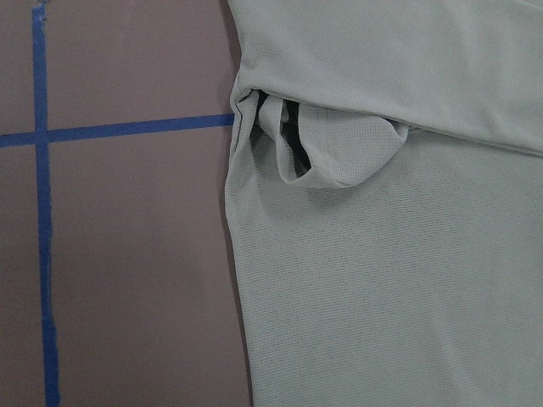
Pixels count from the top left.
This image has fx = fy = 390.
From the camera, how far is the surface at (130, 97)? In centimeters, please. 31.7 centimeters
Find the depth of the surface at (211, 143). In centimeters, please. 31.7 centimeters
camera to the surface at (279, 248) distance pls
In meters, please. 0.304 meters
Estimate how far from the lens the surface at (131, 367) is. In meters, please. 0.280 meters
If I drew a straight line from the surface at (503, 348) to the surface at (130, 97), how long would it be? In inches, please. 14.0 inches
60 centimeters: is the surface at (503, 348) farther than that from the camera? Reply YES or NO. NO
